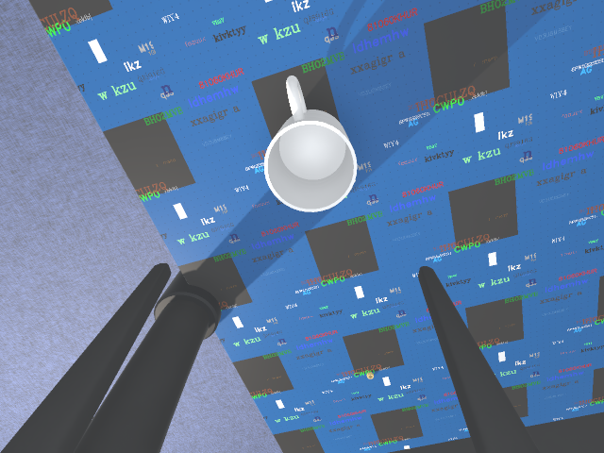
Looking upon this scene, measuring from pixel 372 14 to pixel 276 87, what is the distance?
120 millimetres

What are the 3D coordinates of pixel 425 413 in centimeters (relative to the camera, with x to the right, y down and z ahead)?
(22.0, 33.1, 56.8)

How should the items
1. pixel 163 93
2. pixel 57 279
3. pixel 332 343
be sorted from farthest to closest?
pixel 57 279, pixel 332 343, pixel 163 93

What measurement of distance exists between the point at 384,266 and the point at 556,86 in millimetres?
285

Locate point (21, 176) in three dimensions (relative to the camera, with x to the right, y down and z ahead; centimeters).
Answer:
(-91.2, -16.5, 113.7)

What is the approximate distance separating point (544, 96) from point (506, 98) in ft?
0.136

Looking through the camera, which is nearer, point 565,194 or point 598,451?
point 565,194

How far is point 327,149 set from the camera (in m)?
0.382

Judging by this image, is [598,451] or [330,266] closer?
[330,266]

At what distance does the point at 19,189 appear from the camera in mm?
1157

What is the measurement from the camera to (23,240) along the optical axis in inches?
48.81

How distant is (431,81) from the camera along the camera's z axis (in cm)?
34.9

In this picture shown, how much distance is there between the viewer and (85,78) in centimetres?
36.9

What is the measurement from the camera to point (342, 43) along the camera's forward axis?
340mm

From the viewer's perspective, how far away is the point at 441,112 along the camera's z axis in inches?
14.23

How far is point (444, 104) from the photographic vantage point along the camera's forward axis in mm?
358

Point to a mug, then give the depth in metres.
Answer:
(310,158), 0.387 metres

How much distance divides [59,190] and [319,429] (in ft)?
3.663
